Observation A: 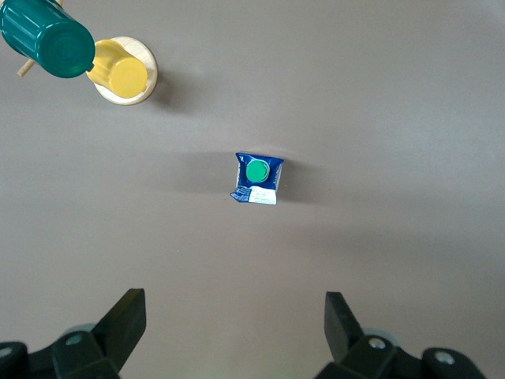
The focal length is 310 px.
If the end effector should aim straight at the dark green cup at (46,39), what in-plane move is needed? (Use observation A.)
About 215 mm left and 214 mm up.
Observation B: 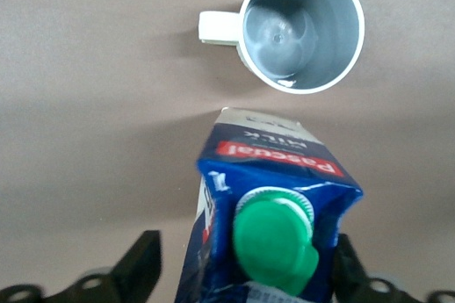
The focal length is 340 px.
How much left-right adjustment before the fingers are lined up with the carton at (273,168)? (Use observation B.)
It comes to 13 mm right.
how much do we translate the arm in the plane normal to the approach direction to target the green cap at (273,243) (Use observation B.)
The move is 13 mm right and 21 mm up.
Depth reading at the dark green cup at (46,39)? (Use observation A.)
Looks like 329 mm.
